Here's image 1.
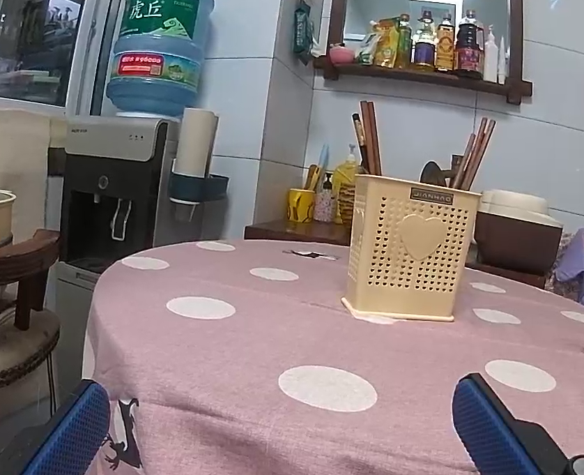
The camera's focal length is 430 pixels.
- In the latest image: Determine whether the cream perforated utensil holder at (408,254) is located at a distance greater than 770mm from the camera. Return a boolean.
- False
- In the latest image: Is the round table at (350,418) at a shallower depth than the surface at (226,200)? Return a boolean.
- True
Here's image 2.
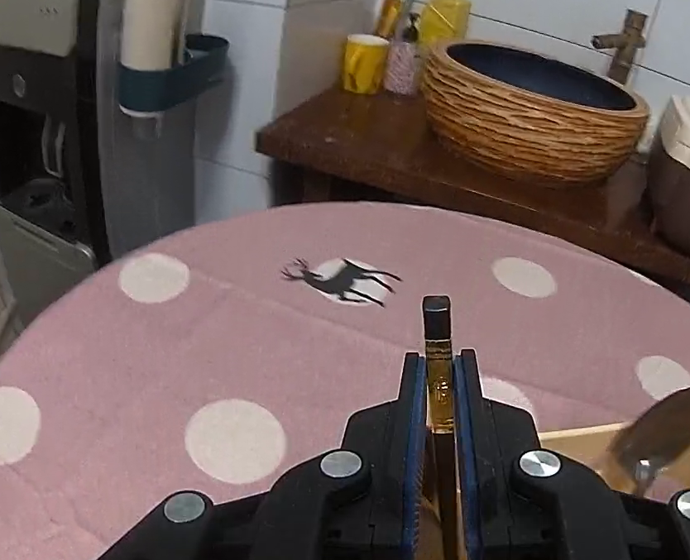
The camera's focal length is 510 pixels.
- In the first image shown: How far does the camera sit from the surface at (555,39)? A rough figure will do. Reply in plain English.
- Approximately 1219mm.
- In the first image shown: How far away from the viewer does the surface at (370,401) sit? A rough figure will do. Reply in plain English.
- Estimated at 272mm.
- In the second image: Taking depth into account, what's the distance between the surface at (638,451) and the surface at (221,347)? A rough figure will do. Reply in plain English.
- Estimated: 318mm.
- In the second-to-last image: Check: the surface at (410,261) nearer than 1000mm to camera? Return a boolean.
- True
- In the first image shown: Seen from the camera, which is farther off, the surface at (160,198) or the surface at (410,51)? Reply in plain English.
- It's the surface at (410,51).
